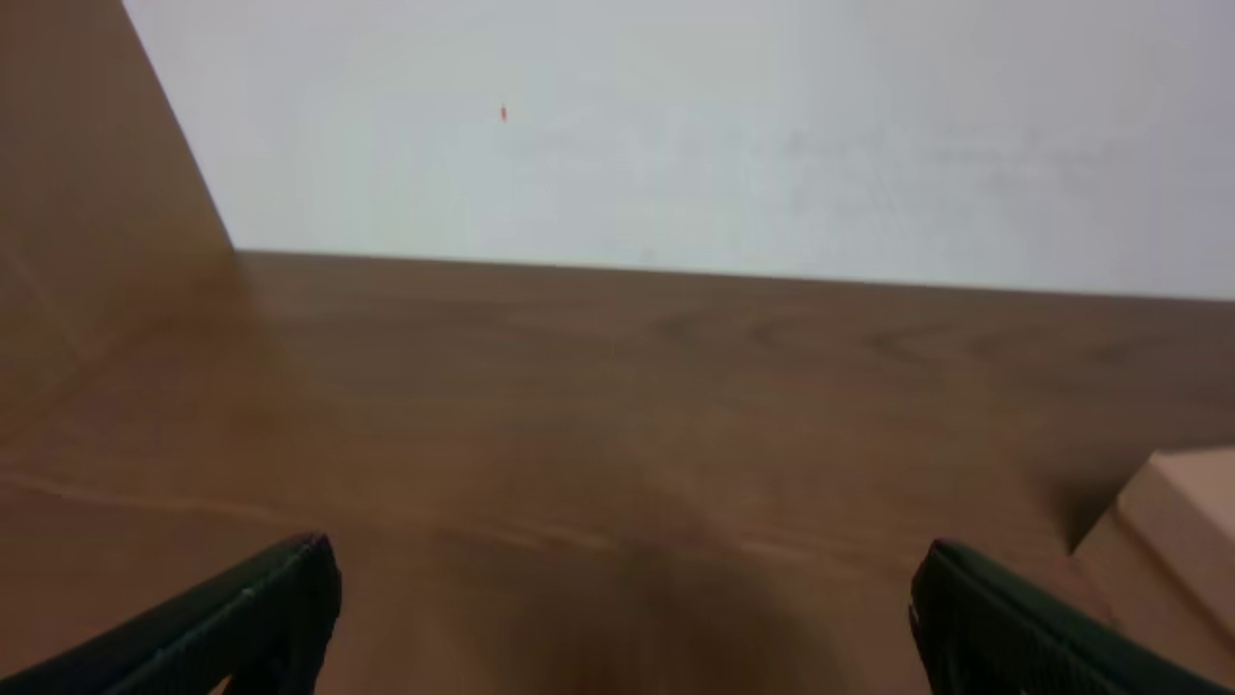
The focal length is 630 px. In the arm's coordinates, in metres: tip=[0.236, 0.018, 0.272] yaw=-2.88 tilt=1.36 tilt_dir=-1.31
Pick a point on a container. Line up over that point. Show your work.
Container: at (1180, 520)
Going straight down, the gripper lands: below the image
Offset right in the image ≈ 0.297 m
Offset up in the image ≈ 0.149 m
Image right, in the arm's axes = (cos(yaw), sin(yaw)) = (cos(-2.88), sin(-2.88)) = (-0.966, -0.259)
Image up, in the arm's axes = (-sin(yaw), cos(yaw)) = (0.259, -0.966)
Move = offset right × image right + offset up × image up = 0.297 × (-0.966, -0.259) + 0.149 × (0.259, -0.966) = (-0.248, -0.221) m
New position = tip + move = (0.236, 0.018) + (-0.248, -0.221) = (-0.012, -0.203) m
Length of the move = √((-0.248)² + (-0.221)²) = 0.332 m
Lined up before moving (within 0.02 m)? 0.332 ≥ 0.02, so no
